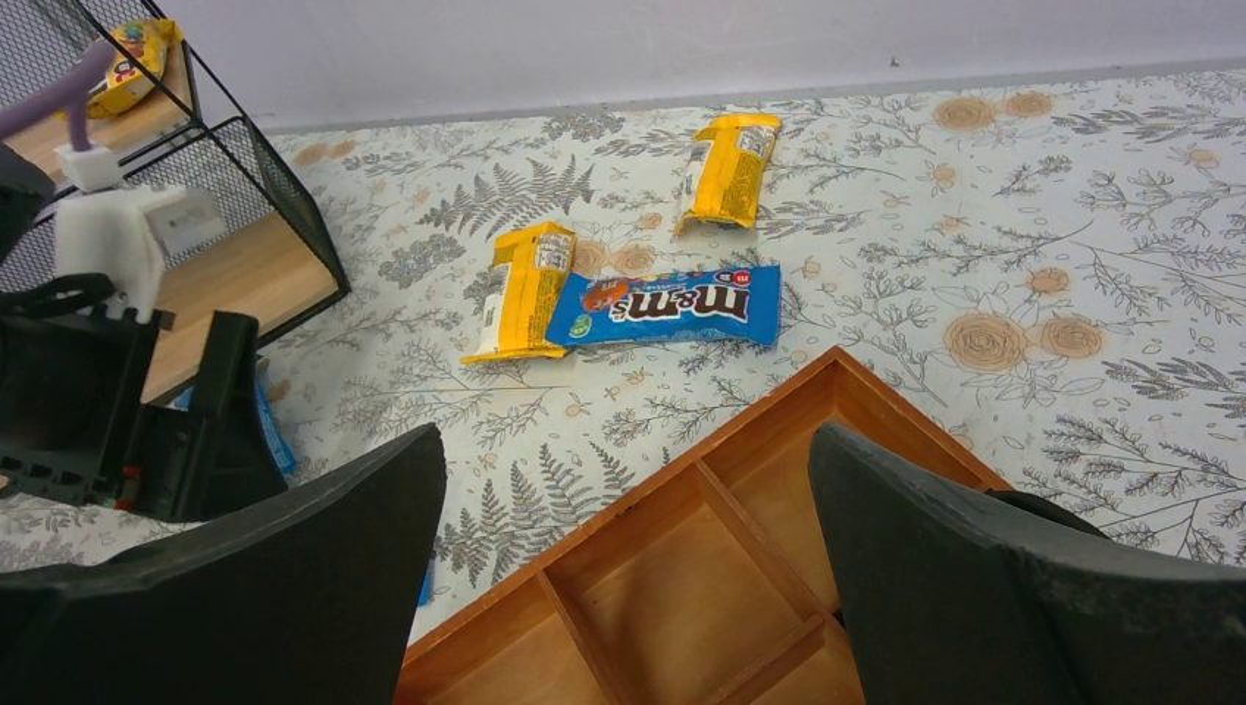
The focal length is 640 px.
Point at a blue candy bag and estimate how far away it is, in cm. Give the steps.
Position in the image: (685, 304)
Edges: (555, 307), (779, 305)
Apparent span = √((779 - 555)² + (307 - 305)²) = 224 px
Actual span ≈ 13.9 cm
Distance = focal length · actual span / apparent span = 640 · 13.9 / 224 = 39.7 cm
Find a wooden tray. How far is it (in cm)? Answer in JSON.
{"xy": [667, 610], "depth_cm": 29.2}
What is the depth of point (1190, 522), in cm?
26.5
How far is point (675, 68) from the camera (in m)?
0.550
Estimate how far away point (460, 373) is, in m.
0.421
